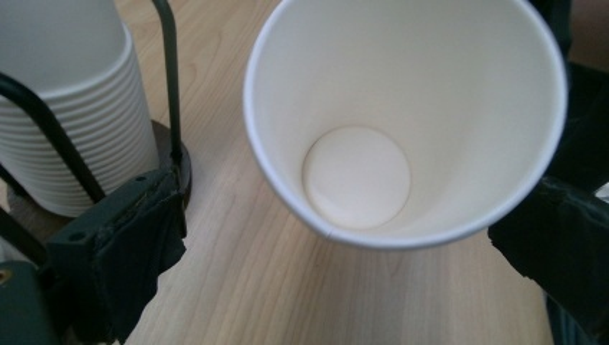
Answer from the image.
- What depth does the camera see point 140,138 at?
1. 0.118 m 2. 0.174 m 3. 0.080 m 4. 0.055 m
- 2
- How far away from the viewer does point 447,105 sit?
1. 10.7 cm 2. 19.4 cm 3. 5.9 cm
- 1
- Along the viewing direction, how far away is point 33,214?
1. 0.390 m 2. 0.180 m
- 2
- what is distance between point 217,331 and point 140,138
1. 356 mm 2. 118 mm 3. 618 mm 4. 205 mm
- 2
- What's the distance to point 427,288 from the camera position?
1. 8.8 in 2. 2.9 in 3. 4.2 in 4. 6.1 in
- 1
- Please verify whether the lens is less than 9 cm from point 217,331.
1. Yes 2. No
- 2
